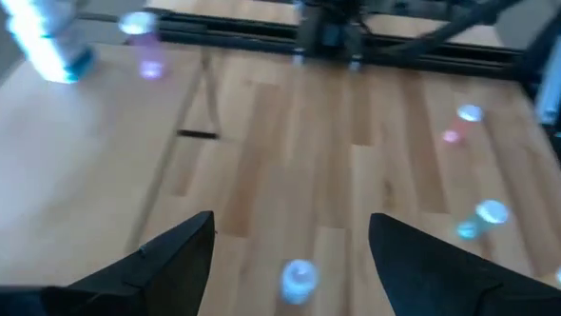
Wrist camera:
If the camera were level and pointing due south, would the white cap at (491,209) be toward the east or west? west
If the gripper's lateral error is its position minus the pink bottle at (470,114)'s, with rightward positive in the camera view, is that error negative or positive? negative
